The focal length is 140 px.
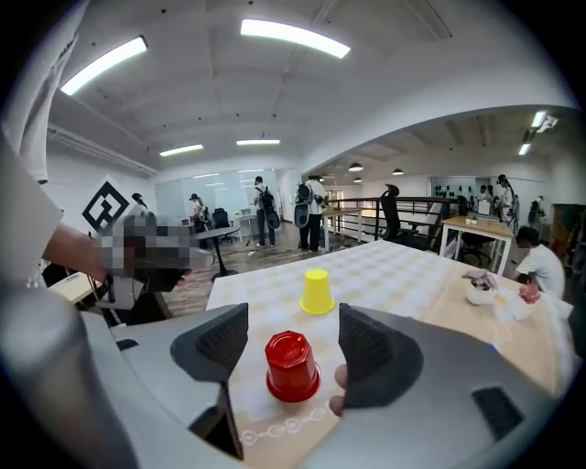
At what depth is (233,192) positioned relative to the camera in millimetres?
4376

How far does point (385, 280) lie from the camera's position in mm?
332

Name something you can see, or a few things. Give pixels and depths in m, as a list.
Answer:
- upside-down red cup [290,367]: 0.104 m

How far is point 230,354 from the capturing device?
0.210 feet

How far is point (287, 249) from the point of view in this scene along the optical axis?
9.732ft

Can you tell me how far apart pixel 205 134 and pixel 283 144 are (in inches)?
101.01

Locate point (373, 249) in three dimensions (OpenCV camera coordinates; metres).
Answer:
(0.356, 0.047, 0.561)

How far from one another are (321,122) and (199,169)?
13.267ft

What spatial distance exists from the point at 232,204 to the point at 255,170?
1435 millimetres

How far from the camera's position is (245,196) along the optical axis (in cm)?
453.0

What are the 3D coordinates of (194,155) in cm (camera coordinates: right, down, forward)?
(-316.5, -271.4, 352.2)

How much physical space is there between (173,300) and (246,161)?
441.7 cm

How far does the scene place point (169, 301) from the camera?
1.36 metres

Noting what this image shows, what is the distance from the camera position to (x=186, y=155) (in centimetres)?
342.6

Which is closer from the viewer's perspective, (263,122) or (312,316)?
(312,316)

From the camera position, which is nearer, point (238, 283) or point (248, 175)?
point (238, 283)

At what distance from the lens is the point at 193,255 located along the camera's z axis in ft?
0.54

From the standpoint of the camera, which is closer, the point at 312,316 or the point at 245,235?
the point at 312,316
